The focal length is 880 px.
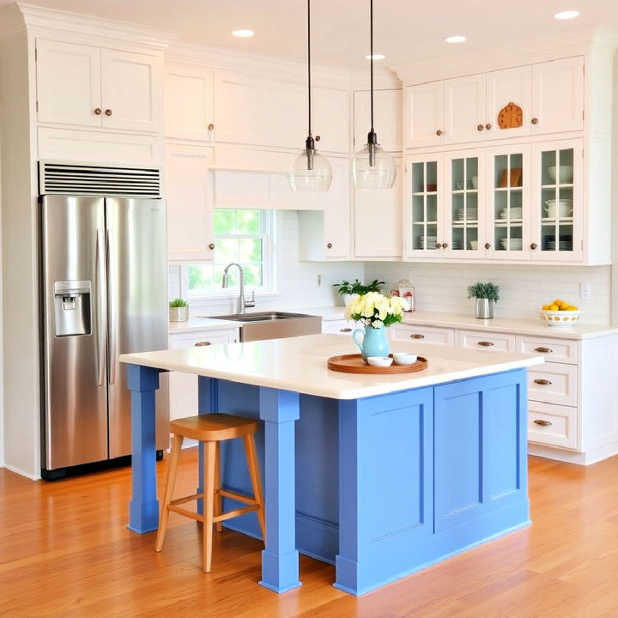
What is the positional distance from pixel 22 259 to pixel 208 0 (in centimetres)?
181

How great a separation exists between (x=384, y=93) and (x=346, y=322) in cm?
174

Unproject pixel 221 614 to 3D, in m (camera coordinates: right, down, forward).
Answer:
(-0.32, 1.13, 3.27)

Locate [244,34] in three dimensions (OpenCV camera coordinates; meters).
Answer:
(-0.40, -1.71, 5.50)

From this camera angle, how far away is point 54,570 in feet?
12.2

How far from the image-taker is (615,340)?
5.66 m

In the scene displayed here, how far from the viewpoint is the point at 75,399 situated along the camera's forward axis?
5121 mm

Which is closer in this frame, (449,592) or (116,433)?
(449,592)

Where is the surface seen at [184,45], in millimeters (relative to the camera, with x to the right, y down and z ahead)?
(-811, -1715, 5730)

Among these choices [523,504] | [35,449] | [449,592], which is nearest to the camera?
[449,592]

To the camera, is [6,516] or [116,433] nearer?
[6,516]

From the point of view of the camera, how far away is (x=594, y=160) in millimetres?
5586

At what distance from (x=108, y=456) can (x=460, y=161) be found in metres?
3.12

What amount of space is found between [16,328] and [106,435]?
2.72 ft

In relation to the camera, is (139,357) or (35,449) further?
(35,449)

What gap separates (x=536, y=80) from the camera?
18.8 feet

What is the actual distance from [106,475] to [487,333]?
8.63ft

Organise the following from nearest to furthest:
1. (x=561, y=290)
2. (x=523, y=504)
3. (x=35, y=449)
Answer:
(x=523, y=504)
(x=35, y=449)
(x=561, y=290)

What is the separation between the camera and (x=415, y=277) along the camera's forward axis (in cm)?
708

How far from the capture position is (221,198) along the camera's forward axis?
19.8 feet

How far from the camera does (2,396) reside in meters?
5.43

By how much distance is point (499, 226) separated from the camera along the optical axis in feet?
19.8

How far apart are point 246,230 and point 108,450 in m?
2.20
